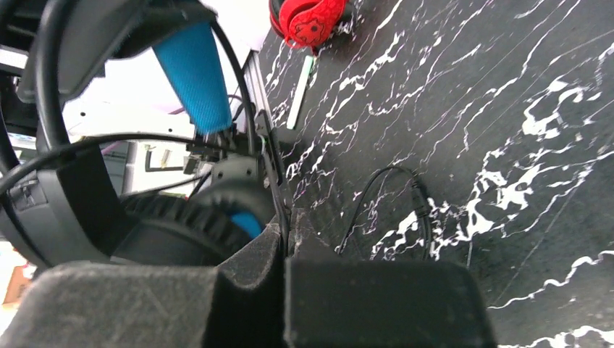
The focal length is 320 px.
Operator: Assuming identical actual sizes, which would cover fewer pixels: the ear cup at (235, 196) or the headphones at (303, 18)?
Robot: the headphones
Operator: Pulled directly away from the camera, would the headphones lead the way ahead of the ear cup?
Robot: yes
